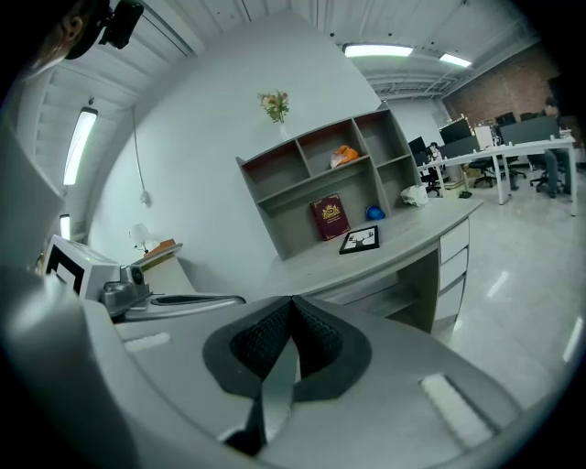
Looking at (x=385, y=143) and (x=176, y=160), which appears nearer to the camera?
(x=385, y=143)

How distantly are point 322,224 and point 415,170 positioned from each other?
617 mm

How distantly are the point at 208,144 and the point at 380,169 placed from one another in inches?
43.71

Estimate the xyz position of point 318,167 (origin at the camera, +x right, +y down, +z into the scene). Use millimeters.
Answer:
(144, -362, 736)

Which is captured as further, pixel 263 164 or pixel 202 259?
pixel 202 259

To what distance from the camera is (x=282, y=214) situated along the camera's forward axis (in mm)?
809

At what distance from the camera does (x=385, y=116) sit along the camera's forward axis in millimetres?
568

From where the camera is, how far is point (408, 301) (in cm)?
58.3

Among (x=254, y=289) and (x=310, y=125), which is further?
(x=254, y=289)

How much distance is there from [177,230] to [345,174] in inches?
49.17

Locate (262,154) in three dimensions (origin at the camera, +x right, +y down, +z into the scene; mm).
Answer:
(-149, -379, 624)

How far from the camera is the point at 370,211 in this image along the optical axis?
28.45 inches

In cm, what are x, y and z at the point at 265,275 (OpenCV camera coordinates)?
(-18.6, 29.9, 90.4)

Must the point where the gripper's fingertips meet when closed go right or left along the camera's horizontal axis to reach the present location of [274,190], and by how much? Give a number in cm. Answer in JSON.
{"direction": "left", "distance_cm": 10.0}

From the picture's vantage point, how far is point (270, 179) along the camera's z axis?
2.525 feet

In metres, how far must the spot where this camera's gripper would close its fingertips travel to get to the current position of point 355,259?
0.41

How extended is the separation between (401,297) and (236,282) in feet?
3.53

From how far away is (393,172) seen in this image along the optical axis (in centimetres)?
70.1

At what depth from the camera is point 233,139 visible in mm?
741

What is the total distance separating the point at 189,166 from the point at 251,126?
1.695 feet

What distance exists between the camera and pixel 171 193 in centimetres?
84.2

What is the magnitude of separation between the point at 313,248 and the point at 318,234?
124 millimetres

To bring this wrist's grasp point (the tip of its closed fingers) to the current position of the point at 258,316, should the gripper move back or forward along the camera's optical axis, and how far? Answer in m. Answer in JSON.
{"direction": "back", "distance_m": 0.038}

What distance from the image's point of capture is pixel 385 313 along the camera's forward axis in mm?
604

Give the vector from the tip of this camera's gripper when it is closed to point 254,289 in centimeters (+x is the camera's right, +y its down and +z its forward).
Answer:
(-27.1, 37.2, 83.1)
